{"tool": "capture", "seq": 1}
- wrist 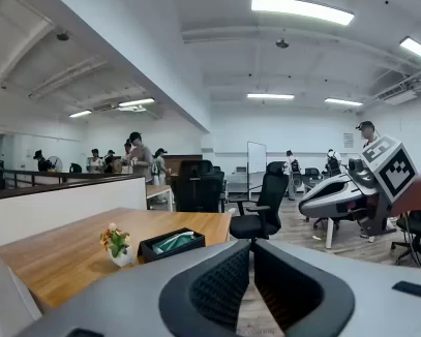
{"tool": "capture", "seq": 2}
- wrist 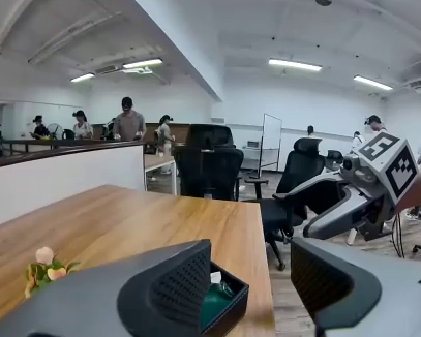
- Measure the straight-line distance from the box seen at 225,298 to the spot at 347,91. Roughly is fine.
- Roughly 574 cm.
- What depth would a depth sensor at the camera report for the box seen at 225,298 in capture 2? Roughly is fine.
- The box seen at 225,298 in capture 2 sits about 22 cm away.
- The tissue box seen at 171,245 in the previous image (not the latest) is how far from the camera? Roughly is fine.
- The tissue box seen at 171,245 in the previous image (not the latest) sits about 53 cm away.
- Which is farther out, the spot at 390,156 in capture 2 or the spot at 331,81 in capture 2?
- The more distant is the spot at 331,81 in capture 2.
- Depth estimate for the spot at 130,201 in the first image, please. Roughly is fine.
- Its depth is about 156 cm.
